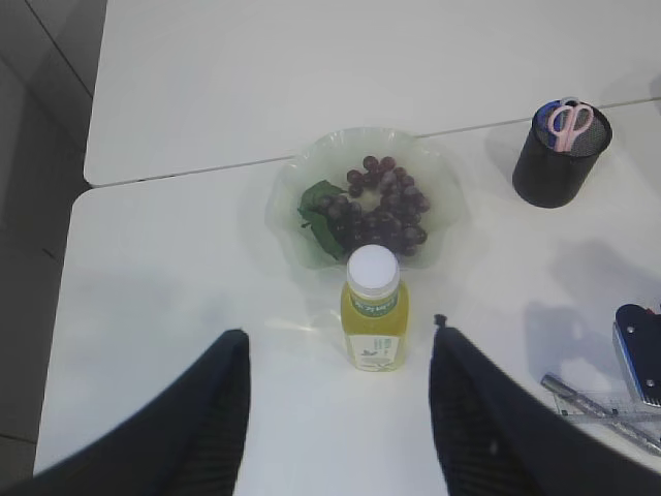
What's the camera's distance to the bottle located at (375, 299)? -> Looks like 396 millimeters.
How far should you strafe to line up with the bottle located at (375, 299)? -> My estimate is 30 millimeters right.
